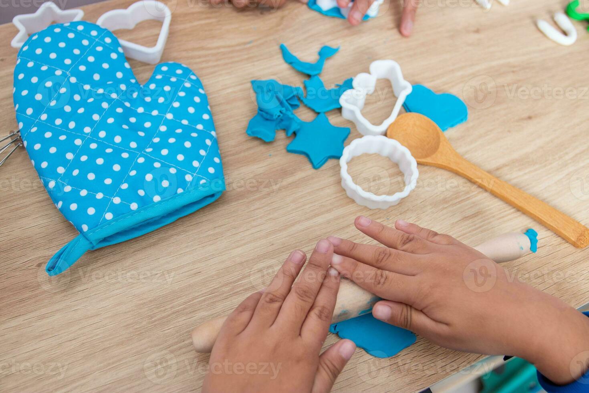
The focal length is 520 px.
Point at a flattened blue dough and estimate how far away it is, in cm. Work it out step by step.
Pixel: (374, 335)
Edges: (331, 325), (411, 344)
Span in the image = √((411 - 331)² + (344 - 325)²) = 82 px
Physical span ≈ 5.2 cm
Depth = focal length · physical span / span in the image = 520 · 5.2 / 82 = 33.0 cm
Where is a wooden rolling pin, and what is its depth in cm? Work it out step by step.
Pixel: (368, 300)
Edges: (194, 342), (535, 234)
Span in the image = √((535 - 194)² + (342 - 234)²) = 358 px
Physical span ≈ 21.9 cm
Depth = focal length · physical span / span in the image = 520 · 21.9 / 358 = 31.8 cm
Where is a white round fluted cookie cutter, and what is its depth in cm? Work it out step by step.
Pixel: (384, 151)
Edges: (340, 168), (418, 171)
Span in the image = √((418 - 340)² + (171 - 168)²) = 78 px
Physical span ≈ 5.8 cm
Depth = focal length · physical span / span in the image = 520 · 5.8 / 78 = 38.7 cm
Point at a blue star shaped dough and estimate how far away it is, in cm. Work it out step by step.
Pixel: (319, 140)
Edges: (286, 146), (349, 134)
Span in the image = √((349 - 286)² + (146 - 134)²) = 64 px
Physical span ≈ 5.0 cm
Depth = focal length · physical span / span in the image = 520 · 5.0 / 64 = 40.6 cm
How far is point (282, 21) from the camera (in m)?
0.478
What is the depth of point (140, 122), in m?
0.387
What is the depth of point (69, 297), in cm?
34.3
